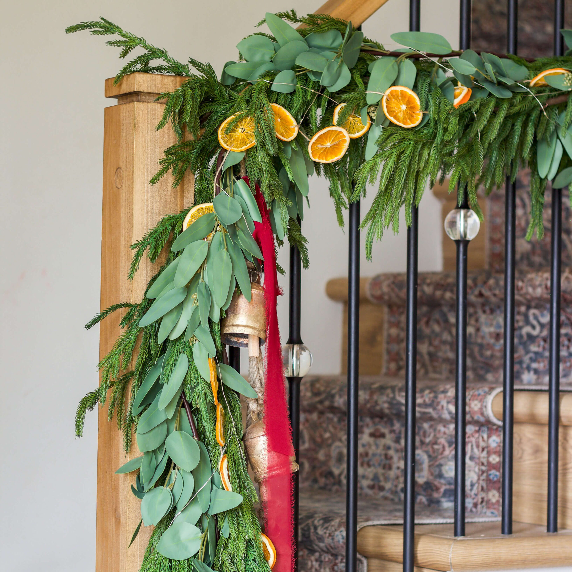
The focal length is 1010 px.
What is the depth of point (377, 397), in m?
2.34
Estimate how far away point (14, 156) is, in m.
2.22
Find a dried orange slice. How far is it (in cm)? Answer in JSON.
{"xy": [214, 379], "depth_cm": 149.2}
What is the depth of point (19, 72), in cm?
223.0
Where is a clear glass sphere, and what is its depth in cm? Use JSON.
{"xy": [462, 224], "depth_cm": 182.1}
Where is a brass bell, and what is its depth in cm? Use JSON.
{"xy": [244, 318], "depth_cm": 152.6}
